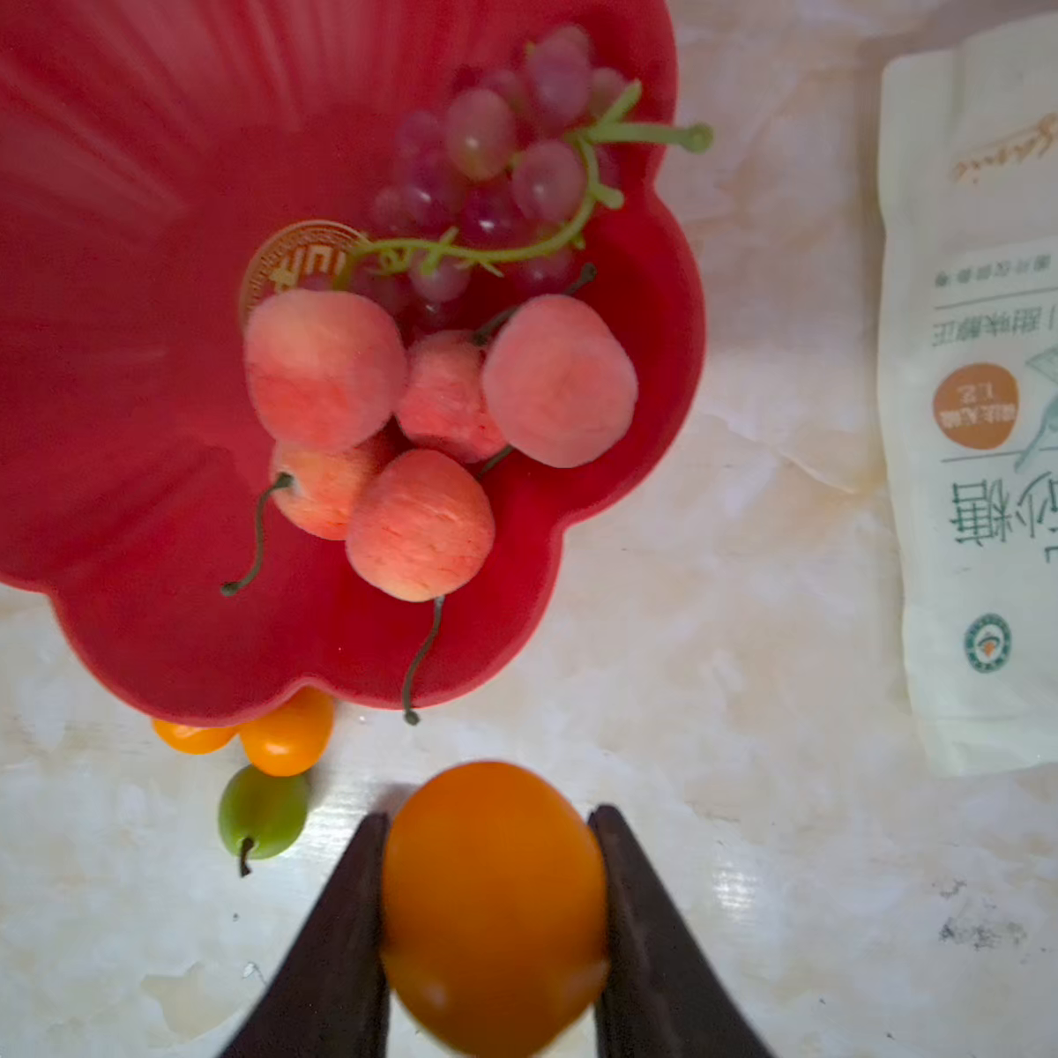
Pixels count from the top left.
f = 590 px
Input: Does sliding the peach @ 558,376 across to the fruit bowl @ 100,148 bring it closer to the camera or take it farther from the camera?
A. closer
B. farther
Output: B. farther
Input: Which direction, right or left, would a robot push the peach to get it to the fruit bowl @ 100,148?
A. left
B. right
Output: A. left
Input: If the orange ball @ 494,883 stays put, which way does the fruit bowl @ 100,148 go to reach it, right or left?
A. right
B. left
Output: A. right
Input: Is the width of the peach larger than 0.8 in?
A. No
B. Yes
Output: B. Yes
Input: is the peach down or up from the fruit bowl @ 100,148 in the frame
A. down
B. up
Output: A. down
Input: If the robot picked up the orange ball, which way would it have to carry it in the image to reach the peach, down or up?
A. up
B. down
Output: A. up
Input: To reach where the orange ball sits, must the fruit bowl @ 100,148 move closer to the camera or farther from the camera?
A. closer
B. farther
Output: A. closer
